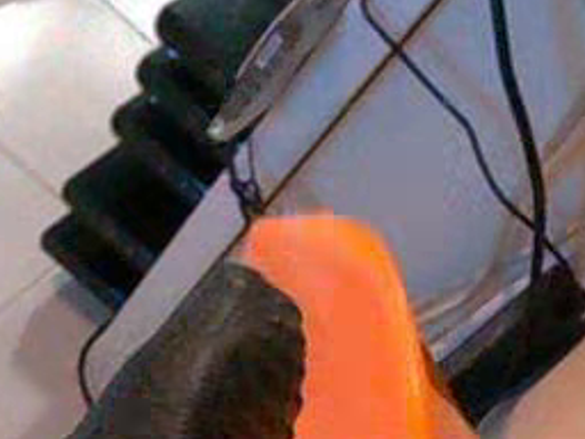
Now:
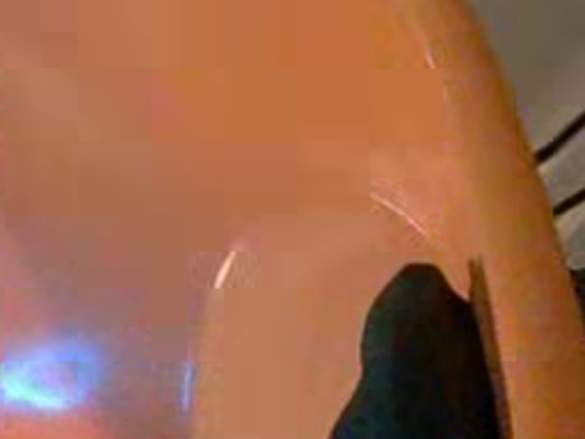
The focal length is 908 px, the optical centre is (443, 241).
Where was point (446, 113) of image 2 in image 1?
moved
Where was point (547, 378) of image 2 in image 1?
moved
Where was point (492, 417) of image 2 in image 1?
on the gripper
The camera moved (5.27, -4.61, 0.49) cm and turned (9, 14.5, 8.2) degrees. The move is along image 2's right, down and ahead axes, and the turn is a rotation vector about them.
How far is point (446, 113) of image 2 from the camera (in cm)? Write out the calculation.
Same point in image 1: it moved, so can't triangulate
Estimated depth ≈ 7.2 cm
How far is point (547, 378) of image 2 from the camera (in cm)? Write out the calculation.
Same point in image 1: it moved, so can't triangulate
Estimated depth ≈ 6.2 cm
